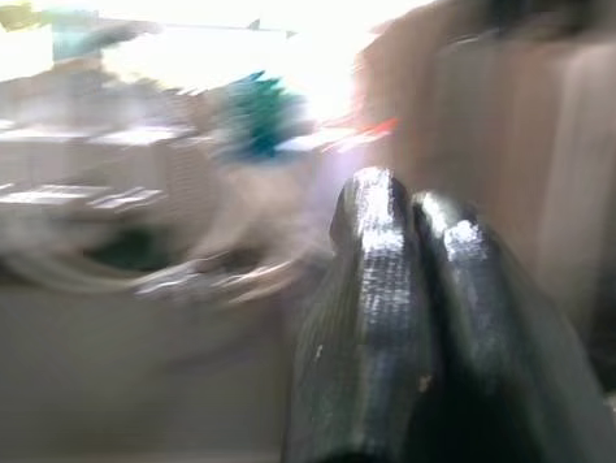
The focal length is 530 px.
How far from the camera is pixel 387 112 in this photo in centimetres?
45.2

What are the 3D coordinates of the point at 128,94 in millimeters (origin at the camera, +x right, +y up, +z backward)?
(-187, 143, -545)

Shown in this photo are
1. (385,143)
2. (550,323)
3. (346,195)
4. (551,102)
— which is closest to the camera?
(550,323)

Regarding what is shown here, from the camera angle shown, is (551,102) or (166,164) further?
(166,164)

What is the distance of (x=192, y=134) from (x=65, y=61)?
5.75 inches

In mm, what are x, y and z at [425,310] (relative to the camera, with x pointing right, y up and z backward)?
(14, -9, -62)

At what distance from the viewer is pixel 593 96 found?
0.347 meters

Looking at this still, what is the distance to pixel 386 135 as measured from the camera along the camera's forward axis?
452mm

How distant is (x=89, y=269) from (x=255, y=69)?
0.262 m

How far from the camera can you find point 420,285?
0.064 m

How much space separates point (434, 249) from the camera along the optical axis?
0.071 m

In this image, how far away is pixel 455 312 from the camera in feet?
0.203

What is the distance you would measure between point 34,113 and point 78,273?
0.173m

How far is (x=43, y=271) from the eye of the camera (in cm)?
52.4

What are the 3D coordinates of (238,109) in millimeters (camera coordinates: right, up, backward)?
(-58, 102, -436)

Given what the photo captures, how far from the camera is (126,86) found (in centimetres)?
54.1

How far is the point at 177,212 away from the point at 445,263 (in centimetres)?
52.5

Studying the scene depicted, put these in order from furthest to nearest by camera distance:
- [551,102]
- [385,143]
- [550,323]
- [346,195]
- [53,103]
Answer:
1. [53,103]
2. [385,143]
3. [551,102]
4. [346,195]
5. [550,323]

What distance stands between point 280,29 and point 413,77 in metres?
0.169

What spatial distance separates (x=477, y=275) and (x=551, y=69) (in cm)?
33.5

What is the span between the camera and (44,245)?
52.9cm

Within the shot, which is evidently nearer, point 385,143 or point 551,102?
point 551,102
